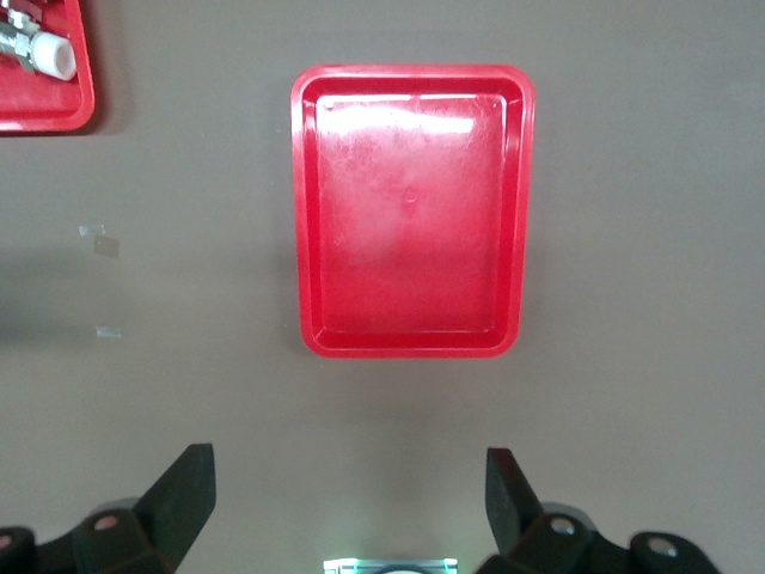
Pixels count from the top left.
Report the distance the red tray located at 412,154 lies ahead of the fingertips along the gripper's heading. 15.6 inches
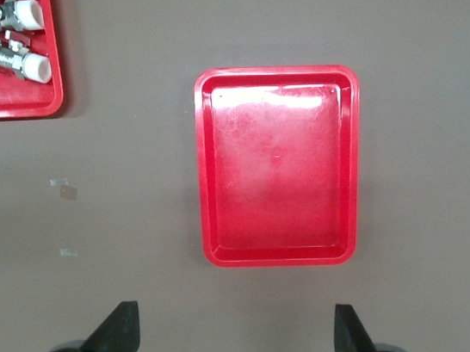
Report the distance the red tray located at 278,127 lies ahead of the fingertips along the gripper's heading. 16.6 inches
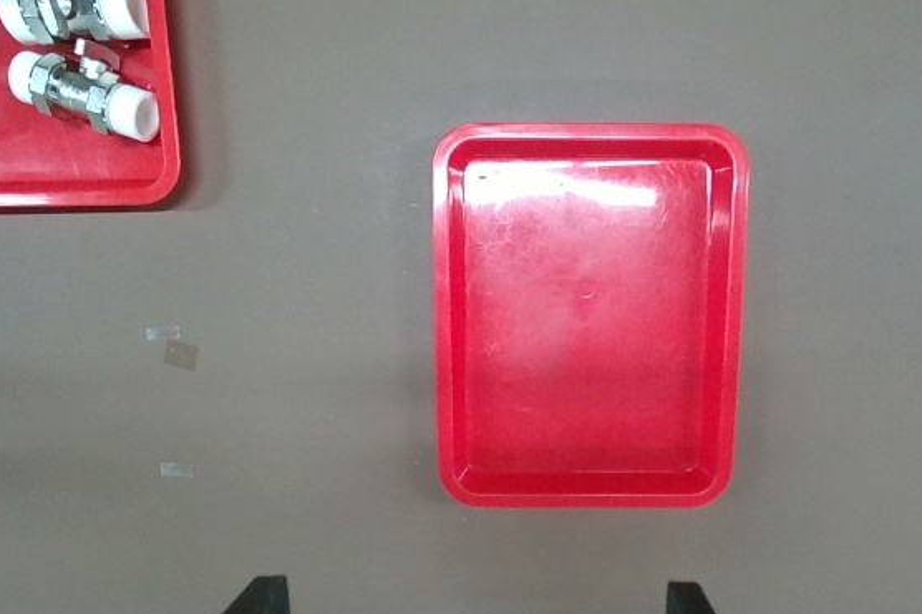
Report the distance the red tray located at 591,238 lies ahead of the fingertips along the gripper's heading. 16.7 inches
